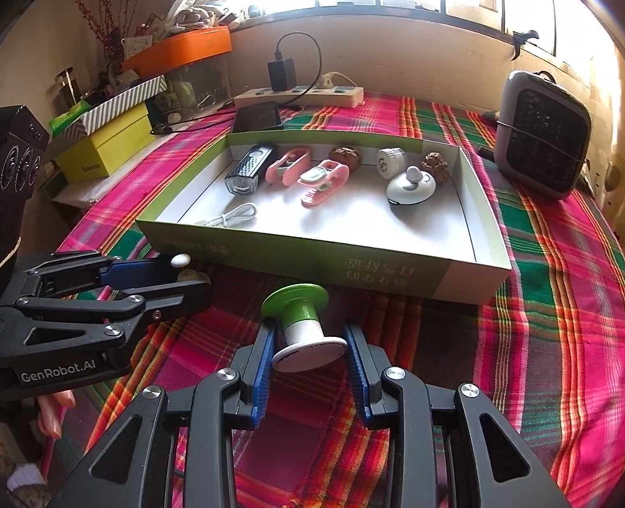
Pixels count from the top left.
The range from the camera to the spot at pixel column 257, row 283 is 15 cm.
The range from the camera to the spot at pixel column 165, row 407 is 6 cm.
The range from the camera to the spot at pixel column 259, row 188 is 22 cm.
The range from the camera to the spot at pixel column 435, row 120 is 34 cm.
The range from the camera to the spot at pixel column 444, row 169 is 18 cm.
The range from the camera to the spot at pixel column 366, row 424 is 6 cm.
